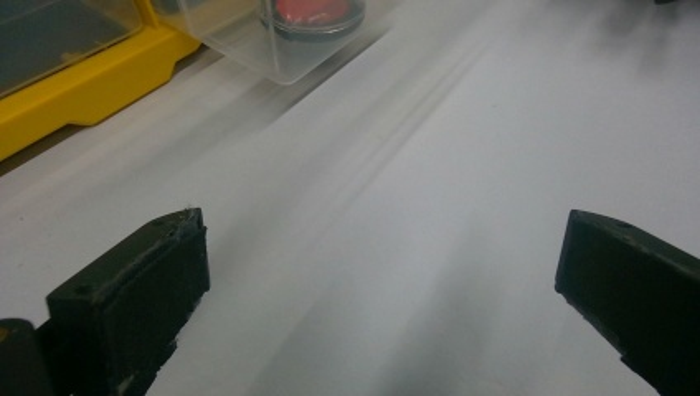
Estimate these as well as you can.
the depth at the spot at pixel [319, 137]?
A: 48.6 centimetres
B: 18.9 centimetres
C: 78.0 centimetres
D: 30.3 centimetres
B: 18.9 centimetres
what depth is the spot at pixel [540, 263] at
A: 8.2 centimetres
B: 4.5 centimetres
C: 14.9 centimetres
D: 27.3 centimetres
C: 14.9 centimetres
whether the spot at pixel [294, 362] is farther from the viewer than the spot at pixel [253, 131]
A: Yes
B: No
B: No
